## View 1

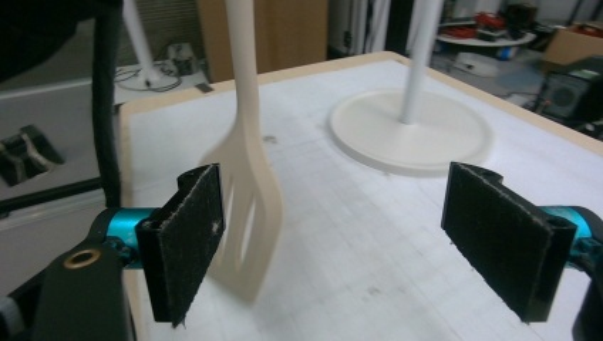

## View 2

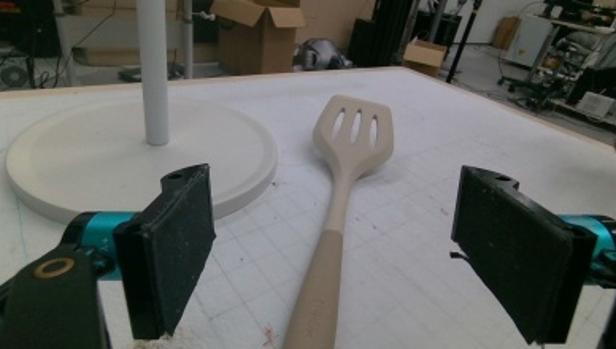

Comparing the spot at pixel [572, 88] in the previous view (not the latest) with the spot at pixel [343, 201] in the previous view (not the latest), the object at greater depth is the spot at pixel [572, 88] in the previous view (not the latest).
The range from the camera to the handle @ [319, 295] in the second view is 19 centimeters.
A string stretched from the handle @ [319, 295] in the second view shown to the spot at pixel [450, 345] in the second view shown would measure 8 centimeters.
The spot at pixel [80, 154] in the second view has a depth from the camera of 27 centimeters.
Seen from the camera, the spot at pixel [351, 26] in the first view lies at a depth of 233 centimeters.
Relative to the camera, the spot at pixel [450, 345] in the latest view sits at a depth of 19 centimeters.
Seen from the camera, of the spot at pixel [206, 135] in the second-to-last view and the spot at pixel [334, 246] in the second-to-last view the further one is the spot at pixel [206, 135] in the second-to-last view.
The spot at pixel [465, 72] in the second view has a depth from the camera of 365 centimeters.
